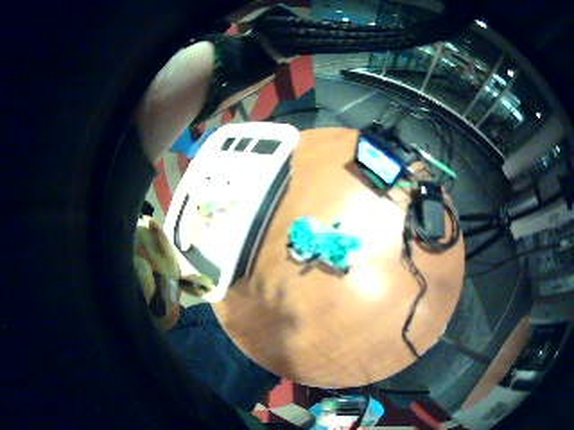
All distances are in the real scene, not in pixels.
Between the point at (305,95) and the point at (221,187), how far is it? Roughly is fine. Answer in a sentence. A straight line from the point at (221,187) to the point at (305,95) would be 75 inches long.
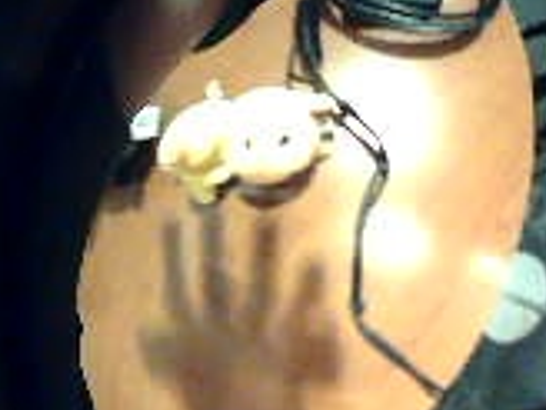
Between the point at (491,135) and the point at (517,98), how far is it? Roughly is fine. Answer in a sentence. A straight line from the point at (517,98) to the point at (491,135) would be 2 inches long.
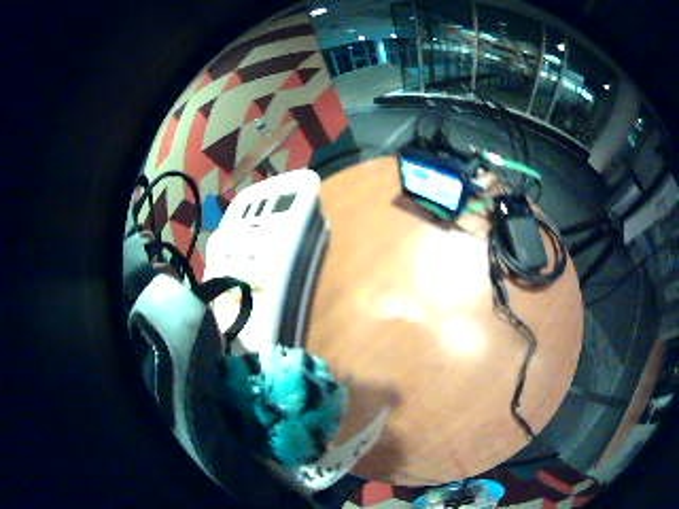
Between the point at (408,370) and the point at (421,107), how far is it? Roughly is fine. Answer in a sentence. A straight line from the point at (421,107) to the point at (408,370) would be 124 inches long.
